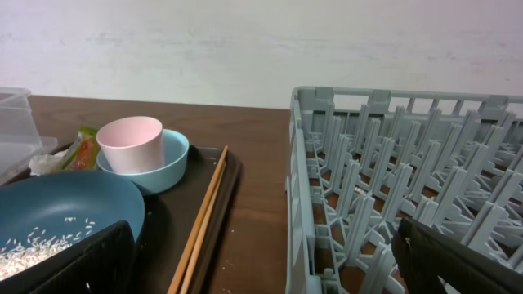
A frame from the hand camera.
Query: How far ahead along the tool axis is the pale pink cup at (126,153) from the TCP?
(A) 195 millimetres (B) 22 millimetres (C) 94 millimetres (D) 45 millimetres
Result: (A) 195 millimetres
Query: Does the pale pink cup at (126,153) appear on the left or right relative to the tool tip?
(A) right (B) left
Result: (B) left
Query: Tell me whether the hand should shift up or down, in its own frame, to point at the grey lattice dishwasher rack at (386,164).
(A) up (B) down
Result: (B) down
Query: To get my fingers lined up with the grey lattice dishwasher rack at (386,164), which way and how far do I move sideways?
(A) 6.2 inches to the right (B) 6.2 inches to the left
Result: (A) 6.2 inches to the right
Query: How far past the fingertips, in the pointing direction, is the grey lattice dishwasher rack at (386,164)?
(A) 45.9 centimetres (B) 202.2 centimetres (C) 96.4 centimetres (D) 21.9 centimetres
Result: (D) 21.9 centimetres
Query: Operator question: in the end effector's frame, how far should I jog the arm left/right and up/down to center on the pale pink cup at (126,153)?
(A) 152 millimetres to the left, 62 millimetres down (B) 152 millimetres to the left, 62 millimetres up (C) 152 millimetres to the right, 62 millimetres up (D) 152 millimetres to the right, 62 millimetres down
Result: (A) 152 millimetres to the left, 62 millimetres down
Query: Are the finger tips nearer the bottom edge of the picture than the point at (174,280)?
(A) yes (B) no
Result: (B) no
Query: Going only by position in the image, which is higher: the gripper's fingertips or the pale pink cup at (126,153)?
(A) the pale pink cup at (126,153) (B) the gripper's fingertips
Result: (A) the pale pink cup at (126,153)
